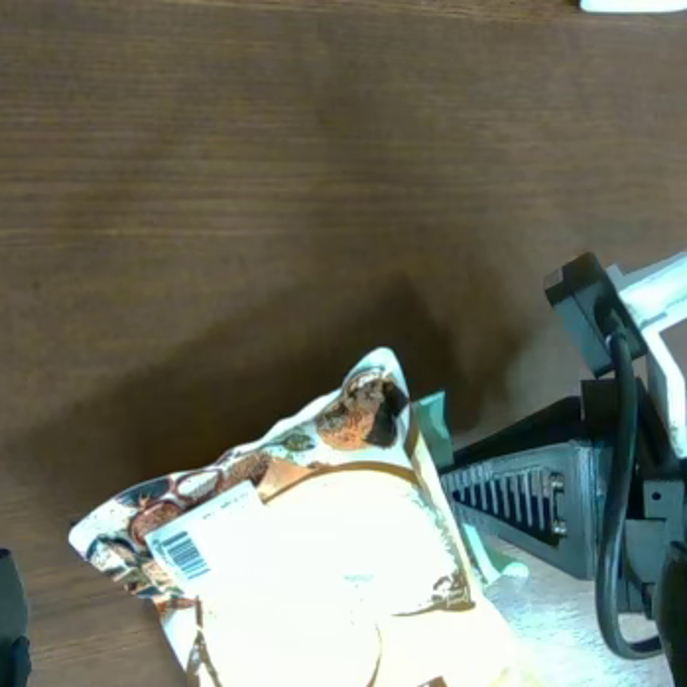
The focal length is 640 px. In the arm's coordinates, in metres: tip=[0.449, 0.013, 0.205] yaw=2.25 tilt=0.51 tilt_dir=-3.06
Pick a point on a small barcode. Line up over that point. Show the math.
Small barcode: at (178, 544)
Spot straight below the gripper: (201, 411)
Gap right in the picture ≈ -0.013 m
Gap up in the picture ≈ -0.046 m
Picture right, in the arm's axes = (cos(yaw), sin(yaw)) = (cos(2.25), sin(2.25)) = (-0.628, 0.778)
Picture up, in the arm's axes = (-sin(yaw), cos(yaw)) = (-0.778, -0.628)
Move = gap right × picture right + gap up × picture up = -0.013 × (-0.628, 0.778) + (-0.046) × (-0.778, -0.628) = (0.044, 0.019) m
Goal = tip + move = (0.449, 0.013) + (0.044, 0.019) = (0.493, 0.032) m
Distance to move = √(0.044² + 0.019²) = 0.048 m
Already lined up (within 0.02 m)? 0.048 ≥ 0.02, so no
